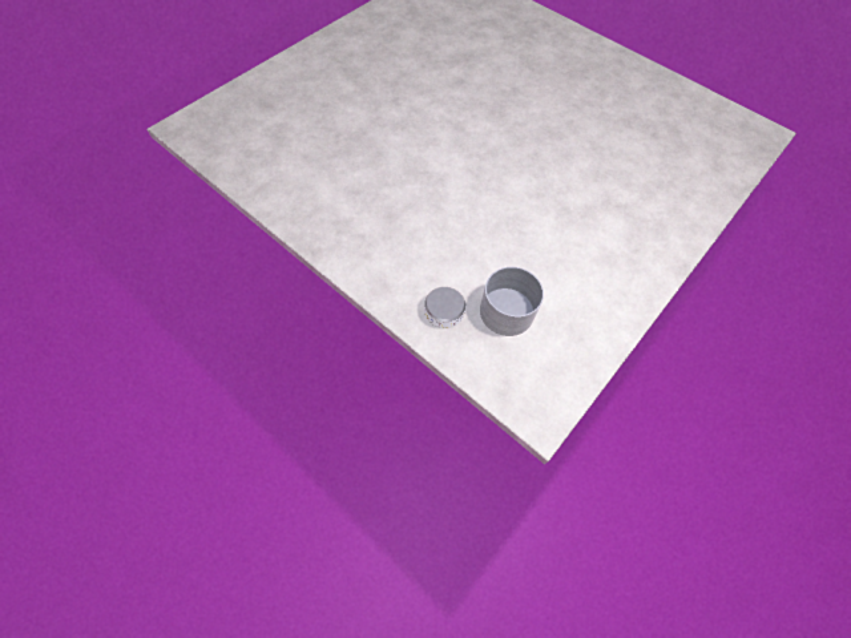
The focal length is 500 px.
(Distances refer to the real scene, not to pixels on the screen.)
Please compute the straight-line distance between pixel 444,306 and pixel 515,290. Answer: ~17.1cm.
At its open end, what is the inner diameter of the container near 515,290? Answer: ~11.1cm.
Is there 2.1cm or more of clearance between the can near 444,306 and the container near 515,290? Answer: Yep.
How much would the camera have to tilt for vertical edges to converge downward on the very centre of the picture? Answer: ~29 degrees.
